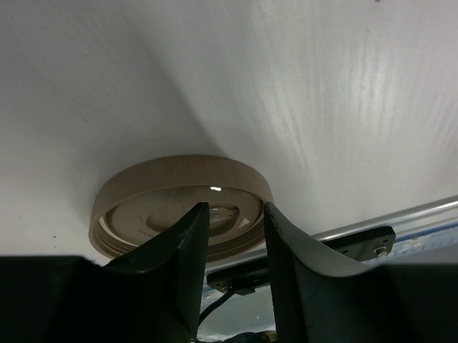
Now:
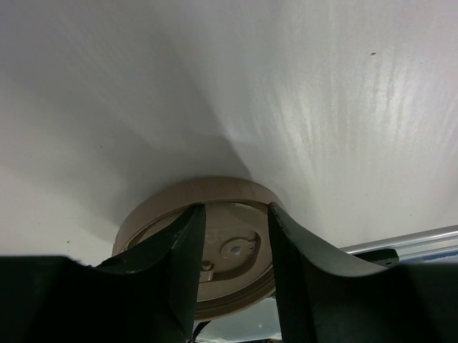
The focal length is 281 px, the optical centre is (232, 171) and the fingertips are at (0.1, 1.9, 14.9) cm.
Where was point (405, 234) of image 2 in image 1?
[402, 208]
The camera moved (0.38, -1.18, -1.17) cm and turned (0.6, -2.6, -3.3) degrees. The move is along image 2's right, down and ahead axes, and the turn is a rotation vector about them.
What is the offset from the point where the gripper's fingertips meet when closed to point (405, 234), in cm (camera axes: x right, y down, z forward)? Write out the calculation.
Same point in image 1: (402, 208)
Lens distortion: small
Without the rotation = (402, 208) rotated by (-0.6, 2.6, 3.3) degrees = (418, 223)
Parallax in x = 418 - 405 = 13 px
Pixels from centre = 418 - 232 = 186 px
Depth = (focal length × move right - pixels from centre × move ahead) / parallax = (281 × 0.38 - 186 × (-1.17)) / 13 = (106.78 - (-217.62)) / 13 = 324.4 / 13 = 25.0 cm
Right of the camera ≈ 15.6 cm
Down from the camera ≈ 5.6 cm
From the fingertips = (right, down, depth) - fingertips = (15.6, 5.6, 25.0) - (0.1, 1.9, 14.9) = (15.5, 3.7, 10.1) cm
Is that point where the fingertips would close? no
